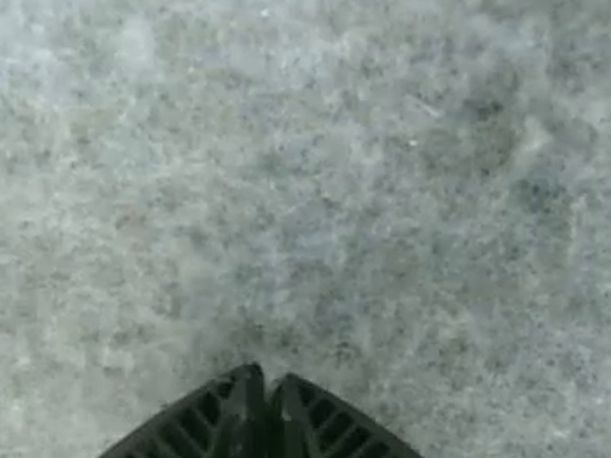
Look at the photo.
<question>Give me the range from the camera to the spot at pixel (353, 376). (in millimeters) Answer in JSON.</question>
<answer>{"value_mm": 127}</answer>
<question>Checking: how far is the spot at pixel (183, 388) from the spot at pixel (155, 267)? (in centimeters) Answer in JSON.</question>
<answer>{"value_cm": 2.0}</answer>
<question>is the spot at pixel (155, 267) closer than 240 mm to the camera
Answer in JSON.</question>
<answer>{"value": true}</answer>
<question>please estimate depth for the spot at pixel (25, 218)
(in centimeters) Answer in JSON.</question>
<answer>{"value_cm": 12.3}</answer>
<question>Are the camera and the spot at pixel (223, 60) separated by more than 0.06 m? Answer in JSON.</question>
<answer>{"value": true}</answer>
